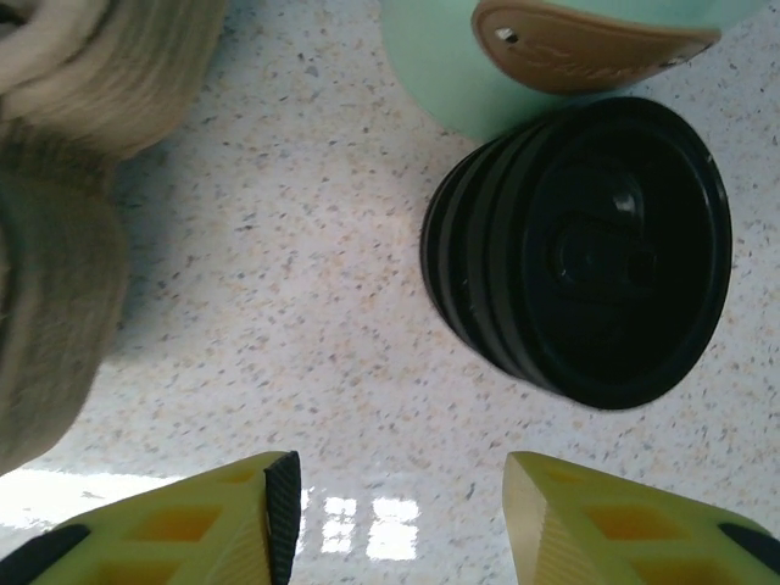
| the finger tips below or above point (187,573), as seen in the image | above |
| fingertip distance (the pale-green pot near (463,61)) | 0.12 meters |
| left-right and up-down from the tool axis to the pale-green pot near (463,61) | 0.02 meters right / 0.07 meters up |
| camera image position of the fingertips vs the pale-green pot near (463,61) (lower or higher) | lower |
